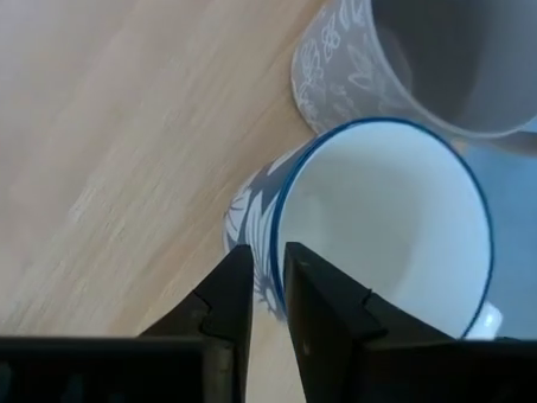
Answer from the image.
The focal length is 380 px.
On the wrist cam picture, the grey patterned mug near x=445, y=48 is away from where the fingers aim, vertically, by 6 cm up.
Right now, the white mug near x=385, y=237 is 8 cm from the gripper tips.
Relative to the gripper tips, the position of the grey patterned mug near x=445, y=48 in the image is higher.
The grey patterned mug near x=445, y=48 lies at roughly 22 cm from the camera.
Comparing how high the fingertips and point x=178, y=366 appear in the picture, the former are higher.
